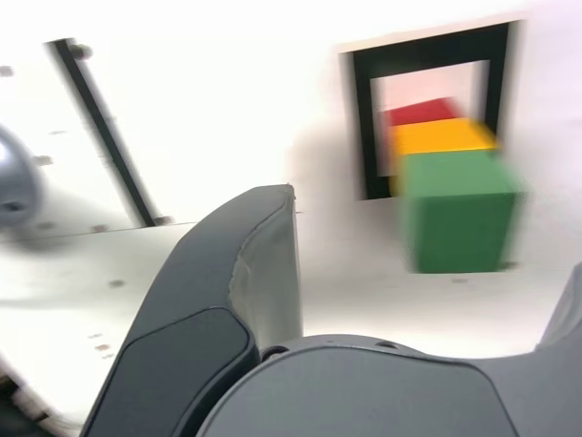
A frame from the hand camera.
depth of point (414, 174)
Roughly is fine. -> 6 in
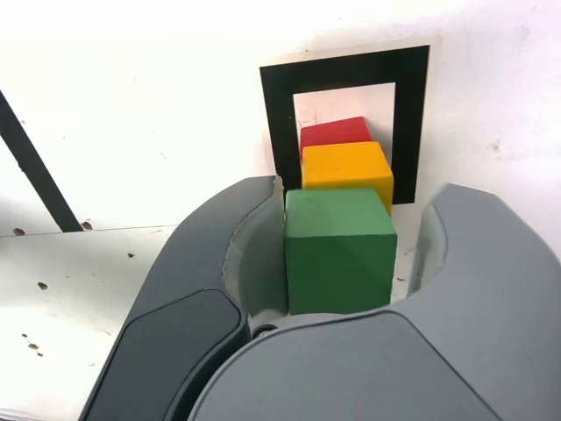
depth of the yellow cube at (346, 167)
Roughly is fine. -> 6 in
